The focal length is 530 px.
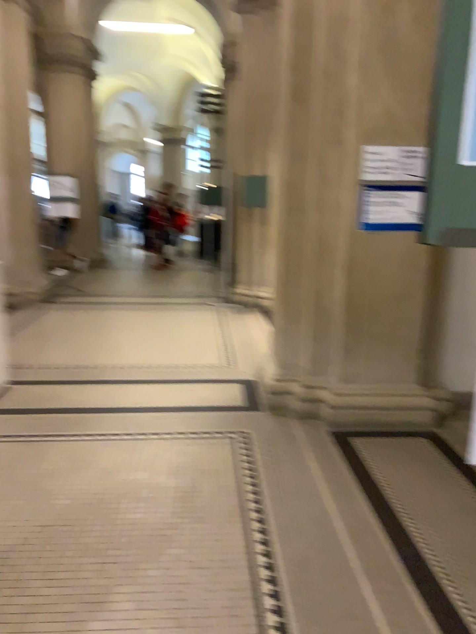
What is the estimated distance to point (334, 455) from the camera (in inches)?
124

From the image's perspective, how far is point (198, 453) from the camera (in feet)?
10.2

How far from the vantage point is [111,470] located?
2895mm

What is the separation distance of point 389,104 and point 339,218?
2.42 feet

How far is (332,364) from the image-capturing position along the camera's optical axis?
3.61 meters

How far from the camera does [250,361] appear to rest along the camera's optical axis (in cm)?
486

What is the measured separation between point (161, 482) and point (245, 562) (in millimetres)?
744

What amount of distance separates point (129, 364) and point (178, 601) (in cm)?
289

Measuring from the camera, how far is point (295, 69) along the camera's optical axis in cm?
351

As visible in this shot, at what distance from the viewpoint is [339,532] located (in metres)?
2.40

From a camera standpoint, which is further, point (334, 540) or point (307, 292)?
point (307, 292)

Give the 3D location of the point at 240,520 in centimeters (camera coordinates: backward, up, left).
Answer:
(-246, -96, -1)

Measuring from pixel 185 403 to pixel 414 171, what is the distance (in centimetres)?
222

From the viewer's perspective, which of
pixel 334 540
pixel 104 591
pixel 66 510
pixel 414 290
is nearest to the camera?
pixel 104 591

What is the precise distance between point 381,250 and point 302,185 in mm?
685

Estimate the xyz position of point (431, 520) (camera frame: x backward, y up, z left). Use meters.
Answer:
(-2.50, -0.97, -0.91)

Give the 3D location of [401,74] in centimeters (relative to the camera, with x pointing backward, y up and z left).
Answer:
(-319, 146, -98)

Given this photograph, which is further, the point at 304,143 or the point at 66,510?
the point at 304,143

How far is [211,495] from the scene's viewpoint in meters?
2.66

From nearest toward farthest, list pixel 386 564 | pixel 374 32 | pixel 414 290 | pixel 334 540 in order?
pixel 386 564
pixel 334 540
pixel 374 32
pixel 414 290

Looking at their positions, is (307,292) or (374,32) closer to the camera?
(374,32)

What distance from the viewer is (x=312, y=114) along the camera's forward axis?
11.3 feet

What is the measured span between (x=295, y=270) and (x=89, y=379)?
1.94 meters
